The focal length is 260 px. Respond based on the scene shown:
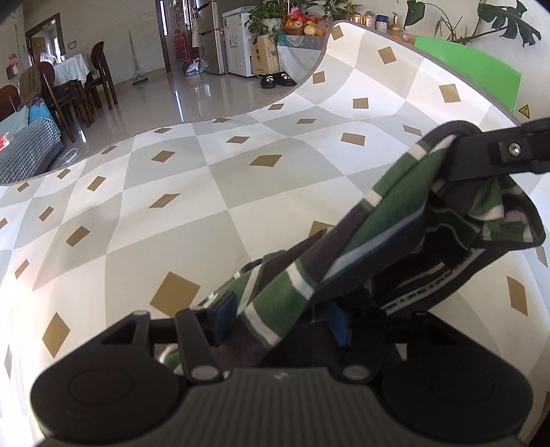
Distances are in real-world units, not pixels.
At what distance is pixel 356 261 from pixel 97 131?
7.830 feet

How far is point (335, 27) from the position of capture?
558mm

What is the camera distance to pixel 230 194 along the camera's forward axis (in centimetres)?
33.7

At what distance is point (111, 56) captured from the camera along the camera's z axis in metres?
2.710

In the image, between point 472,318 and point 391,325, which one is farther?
point 472,318

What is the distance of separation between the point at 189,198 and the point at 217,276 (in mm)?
151

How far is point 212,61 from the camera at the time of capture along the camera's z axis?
2.442 meters

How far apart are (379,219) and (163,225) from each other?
0.286 m

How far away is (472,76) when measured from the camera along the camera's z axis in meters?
0.367

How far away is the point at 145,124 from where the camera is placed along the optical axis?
1.613 m

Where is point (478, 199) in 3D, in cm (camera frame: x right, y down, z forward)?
(8.9, -1.7, 8.9)

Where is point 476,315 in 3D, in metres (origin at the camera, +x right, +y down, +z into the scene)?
(0.199, 0.080, 0.196)

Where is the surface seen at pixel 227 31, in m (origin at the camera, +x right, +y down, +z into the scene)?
(-0.547, -2.113, 1.958)

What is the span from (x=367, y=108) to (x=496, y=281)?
53.9 cm

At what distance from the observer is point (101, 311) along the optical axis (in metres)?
0.221

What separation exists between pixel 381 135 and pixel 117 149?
0.655 m

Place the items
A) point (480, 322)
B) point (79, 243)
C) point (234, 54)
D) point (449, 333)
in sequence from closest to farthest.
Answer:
1. point (449, 333)
2. point (480, 322)
3. point (79, 243)
4. point (234, 54)

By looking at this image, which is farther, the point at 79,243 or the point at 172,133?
the point at 172,133

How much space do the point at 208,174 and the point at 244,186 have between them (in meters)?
0.106

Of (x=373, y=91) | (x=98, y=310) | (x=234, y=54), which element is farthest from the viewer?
(x=234, y=54)

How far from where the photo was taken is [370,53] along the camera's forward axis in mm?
527

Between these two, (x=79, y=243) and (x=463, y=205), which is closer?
(x=463, y=205)

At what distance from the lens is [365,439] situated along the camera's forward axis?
0.123ft
